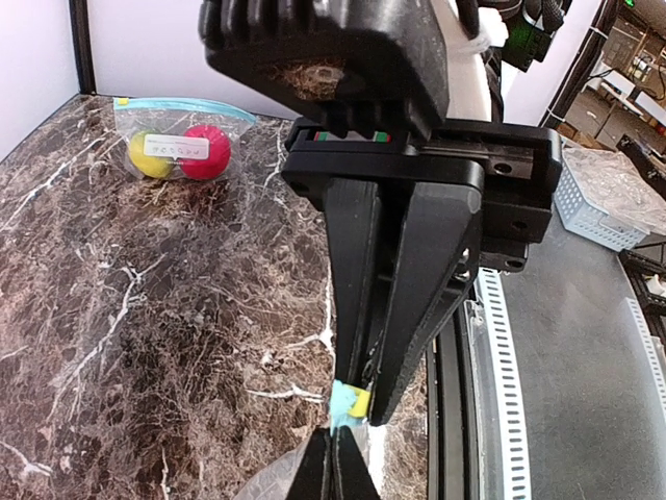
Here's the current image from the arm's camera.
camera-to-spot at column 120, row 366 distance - 0.29 metres
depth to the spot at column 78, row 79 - 0.62 metres
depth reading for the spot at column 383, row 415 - 0.11 metres
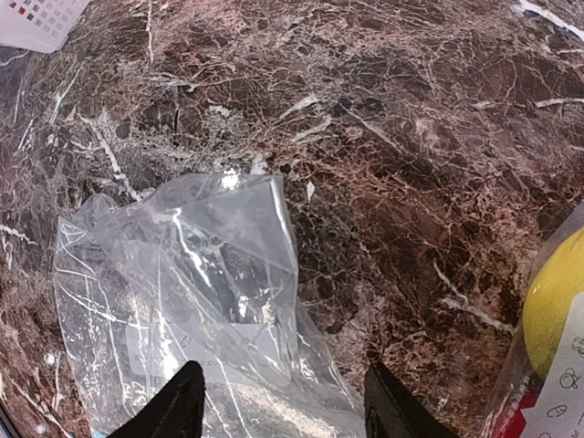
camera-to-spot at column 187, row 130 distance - 0.18 metres
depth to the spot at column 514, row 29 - 0.13 metres
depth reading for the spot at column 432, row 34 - 0.14 metres
